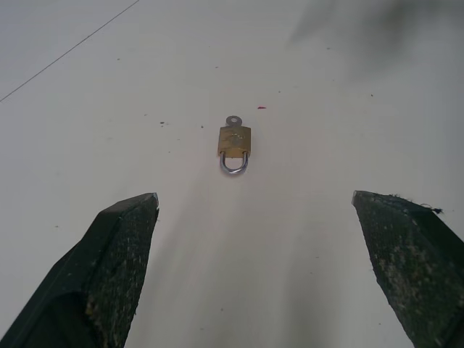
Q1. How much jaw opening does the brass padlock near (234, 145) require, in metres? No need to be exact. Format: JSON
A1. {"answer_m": 0.02}

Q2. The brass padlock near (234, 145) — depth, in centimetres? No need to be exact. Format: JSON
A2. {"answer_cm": 20}

